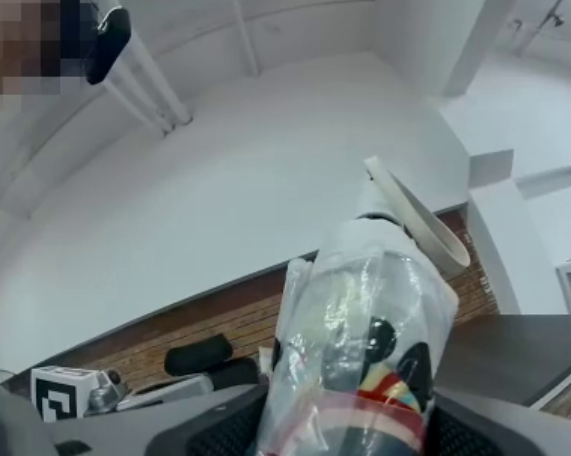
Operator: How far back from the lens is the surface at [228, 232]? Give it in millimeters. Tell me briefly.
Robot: From where the picture was taken, the surface at [228, 232] is about 1426 mm away.
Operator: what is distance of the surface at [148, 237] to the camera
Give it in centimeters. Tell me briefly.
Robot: The estimated depth of the surface at [148, 237] from the camera is 156.3 cm.
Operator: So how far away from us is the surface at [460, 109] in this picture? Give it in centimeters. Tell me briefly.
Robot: The distance from the camera to the surface at [460, 109] is 119.5 cm.
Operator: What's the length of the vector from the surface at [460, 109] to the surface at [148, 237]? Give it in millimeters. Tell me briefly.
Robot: Measured point to point, the surface at [460, 109] and the surface at [148, 237] are 2259 mm apart.
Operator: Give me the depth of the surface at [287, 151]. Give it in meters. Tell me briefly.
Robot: The range from the camera to the surface at [287, 151] is 1.552 m.
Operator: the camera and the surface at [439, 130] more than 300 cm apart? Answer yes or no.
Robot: no
